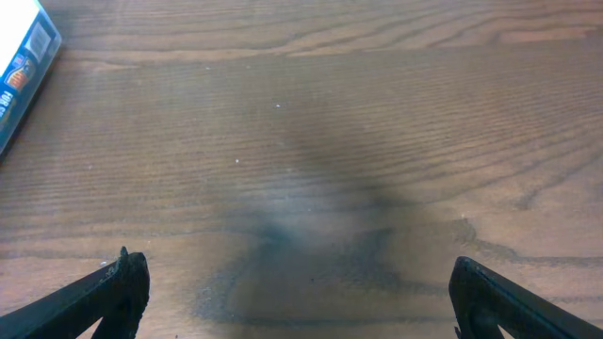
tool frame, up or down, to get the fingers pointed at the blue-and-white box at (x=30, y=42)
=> Up
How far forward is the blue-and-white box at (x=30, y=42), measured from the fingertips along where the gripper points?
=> 7.9 inches
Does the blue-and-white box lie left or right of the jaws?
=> Left
